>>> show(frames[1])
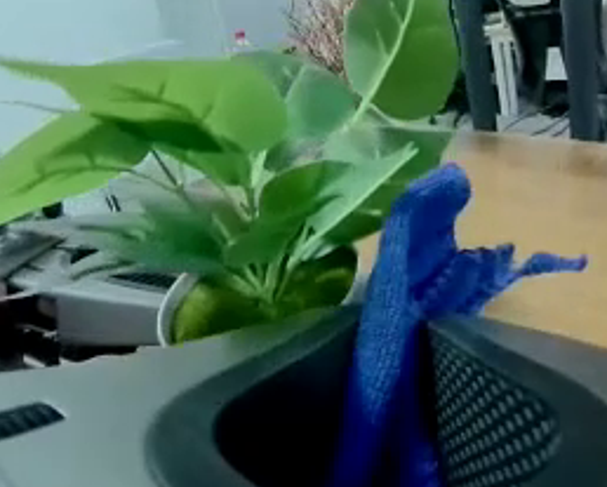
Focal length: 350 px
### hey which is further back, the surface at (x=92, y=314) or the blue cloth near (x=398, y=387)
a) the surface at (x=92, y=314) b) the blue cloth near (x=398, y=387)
a) the surface at (x=92, y=314)

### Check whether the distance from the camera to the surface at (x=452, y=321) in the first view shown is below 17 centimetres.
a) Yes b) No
a) Yes

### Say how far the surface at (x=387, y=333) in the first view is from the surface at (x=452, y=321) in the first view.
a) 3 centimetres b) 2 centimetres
b) 2 centimetres

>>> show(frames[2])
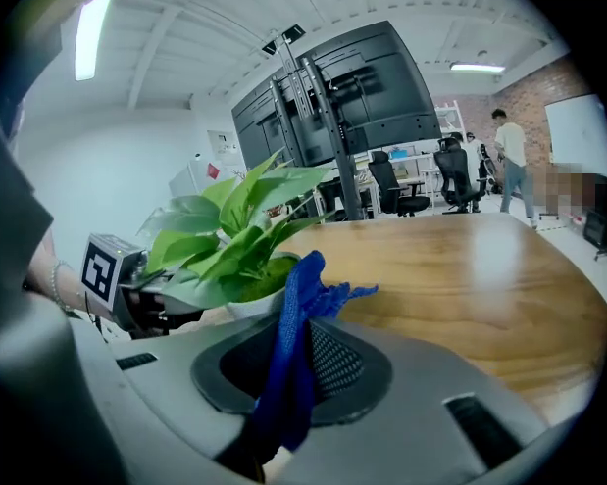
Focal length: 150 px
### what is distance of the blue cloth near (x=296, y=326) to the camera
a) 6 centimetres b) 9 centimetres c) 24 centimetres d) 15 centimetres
b) 9 centimetres

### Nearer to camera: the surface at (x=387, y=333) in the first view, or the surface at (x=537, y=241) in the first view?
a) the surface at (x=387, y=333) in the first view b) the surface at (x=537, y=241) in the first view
a) the surface at (x=387, y=333) in the first view

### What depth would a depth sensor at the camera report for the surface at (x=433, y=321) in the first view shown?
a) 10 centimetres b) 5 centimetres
a) 10 centimetres

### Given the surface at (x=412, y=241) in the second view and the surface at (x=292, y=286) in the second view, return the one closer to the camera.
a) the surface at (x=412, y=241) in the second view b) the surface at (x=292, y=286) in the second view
b) the surface at (x=292, y=286) in the second view

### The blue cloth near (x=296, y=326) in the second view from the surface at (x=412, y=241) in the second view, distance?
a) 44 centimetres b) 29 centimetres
b) 29 centimetres

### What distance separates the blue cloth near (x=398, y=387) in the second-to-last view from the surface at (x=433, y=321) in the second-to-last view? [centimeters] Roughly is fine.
2 centimetres.

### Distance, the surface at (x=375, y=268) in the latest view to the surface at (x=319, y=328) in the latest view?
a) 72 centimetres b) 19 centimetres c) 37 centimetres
b) 19 centimetres

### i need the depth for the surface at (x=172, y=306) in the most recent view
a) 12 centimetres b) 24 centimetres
a) 12 centimetres

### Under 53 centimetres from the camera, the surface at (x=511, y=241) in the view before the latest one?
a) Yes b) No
a) Yes

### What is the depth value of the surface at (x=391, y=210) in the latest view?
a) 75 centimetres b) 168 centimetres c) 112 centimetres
b) 168 centimetres

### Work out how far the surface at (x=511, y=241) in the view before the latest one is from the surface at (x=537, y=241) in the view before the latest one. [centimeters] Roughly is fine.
2 centimetres.

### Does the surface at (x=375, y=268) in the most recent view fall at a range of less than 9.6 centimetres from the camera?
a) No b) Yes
a) No

